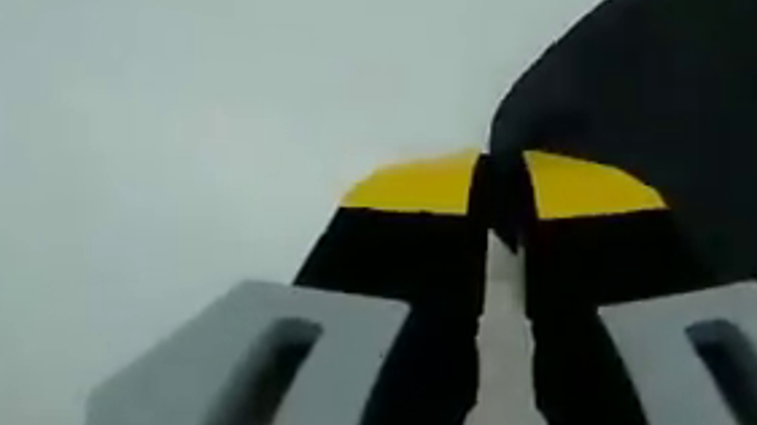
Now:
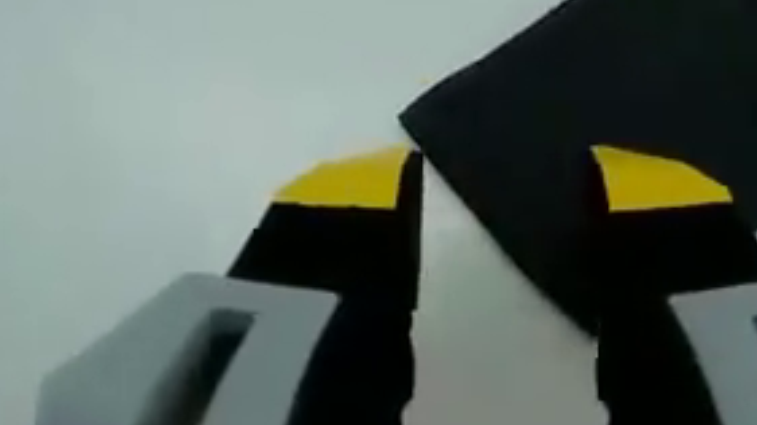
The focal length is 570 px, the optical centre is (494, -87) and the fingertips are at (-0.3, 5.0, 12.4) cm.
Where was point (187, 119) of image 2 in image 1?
[195, 144]
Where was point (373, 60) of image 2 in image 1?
[385, 81]
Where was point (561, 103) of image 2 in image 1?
[590, 118]
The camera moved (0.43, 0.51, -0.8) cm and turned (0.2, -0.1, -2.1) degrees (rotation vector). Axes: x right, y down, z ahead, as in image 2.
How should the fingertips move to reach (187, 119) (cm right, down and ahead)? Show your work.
Match in image 1: (195, 144)
Lens distortion: too large to triangulate
Depth: about 16.2 cm
Right of the camera: about -10.3 cm
Down from the camera: about 6.9 cm
From the fingertips = (right, down, depth) - fingertips = (-10.3, 6.9, 16.2) - (-0.3, 5.0, 12.4) = (-10.0, 1.9, 3.8) cm
Between the fingers? no
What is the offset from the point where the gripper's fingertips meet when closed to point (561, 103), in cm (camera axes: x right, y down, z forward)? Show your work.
Match in image 1: (590, 118)
Lens distortion: too large to triangulate
Depth: about 15.2 cm
Right of the camera: about 1.9 cm
Down from the camera: about 5.3 cm
From the fingertips = (right, down, depth) - fingertips = (1.9, 5.3, 15.2) - (-0.3, 5.0, 12.4) = (2.2, 0.3, 2.8) cm
Between the fingers? no
